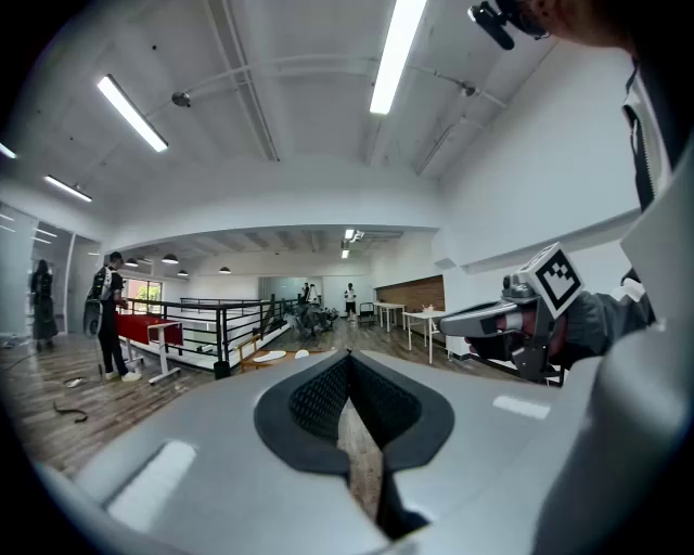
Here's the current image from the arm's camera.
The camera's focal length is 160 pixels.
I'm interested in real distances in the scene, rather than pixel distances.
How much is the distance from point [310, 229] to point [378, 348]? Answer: 2614 mm
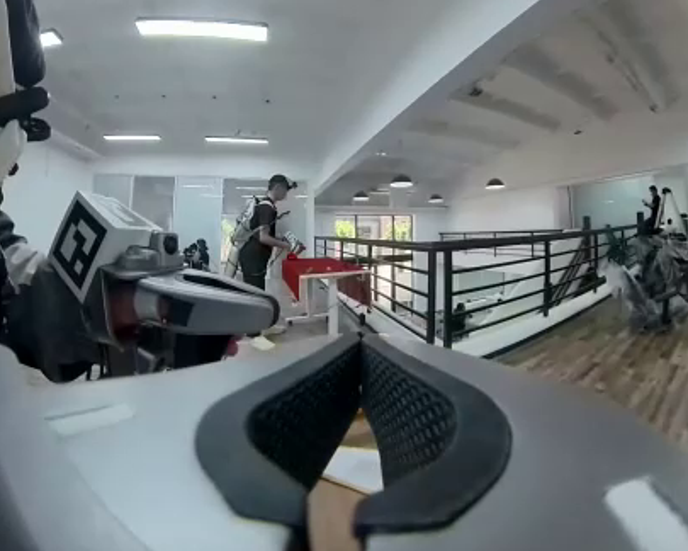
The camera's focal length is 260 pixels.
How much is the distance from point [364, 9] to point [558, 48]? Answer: 2725 mm
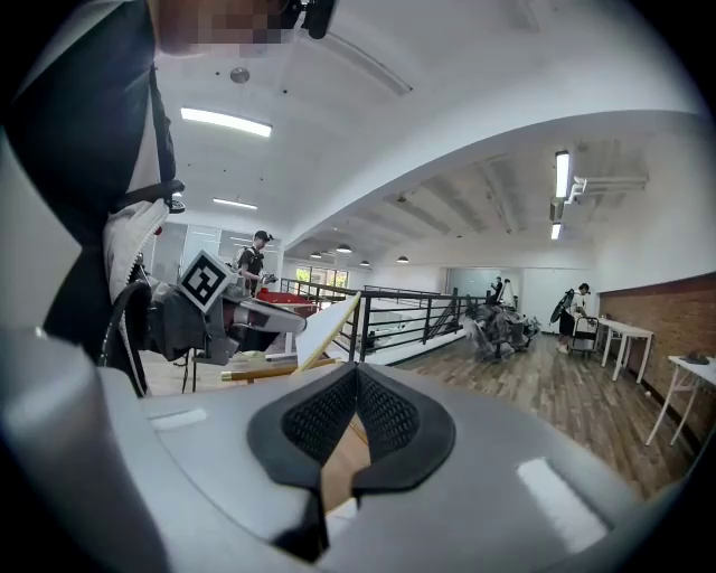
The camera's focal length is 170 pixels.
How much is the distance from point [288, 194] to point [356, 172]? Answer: 3633 mm
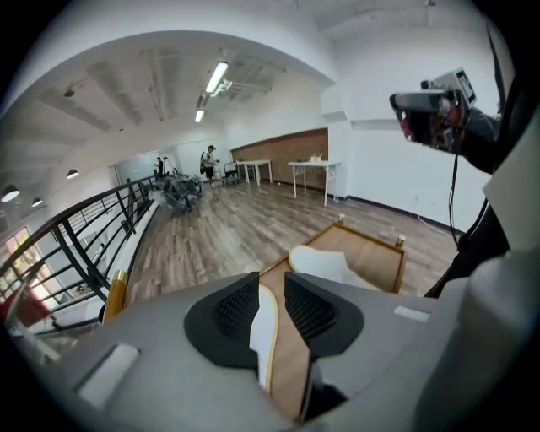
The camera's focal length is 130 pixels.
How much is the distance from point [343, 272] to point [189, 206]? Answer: 3048 mm
